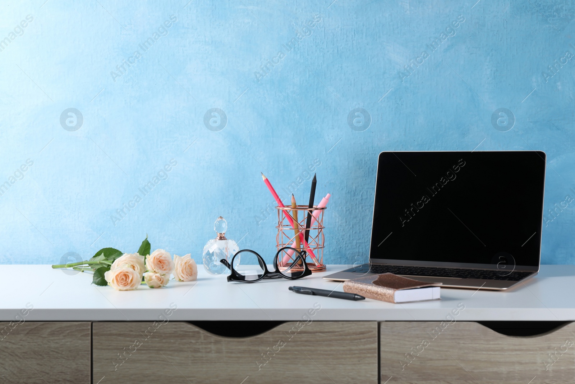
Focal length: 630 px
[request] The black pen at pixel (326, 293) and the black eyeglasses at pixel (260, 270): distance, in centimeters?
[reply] Approximately 22.4 centimetres.
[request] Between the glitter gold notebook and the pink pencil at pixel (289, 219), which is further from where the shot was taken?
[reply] The pink pencil.
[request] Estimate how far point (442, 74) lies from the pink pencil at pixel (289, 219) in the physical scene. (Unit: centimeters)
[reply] Approximately 38.8 centimetres.
